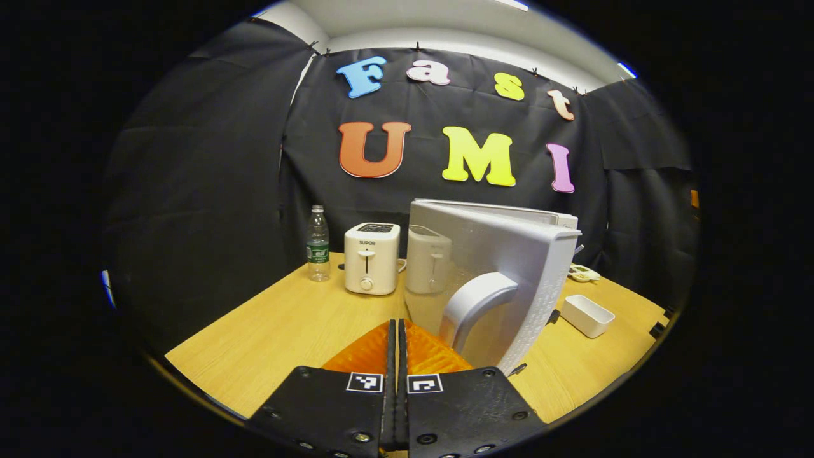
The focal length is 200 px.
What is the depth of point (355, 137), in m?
0.750
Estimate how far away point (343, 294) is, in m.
0.423
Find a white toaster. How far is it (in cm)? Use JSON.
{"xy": [371, 237], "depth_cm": 41.1}
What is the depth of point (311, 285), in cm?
44.2
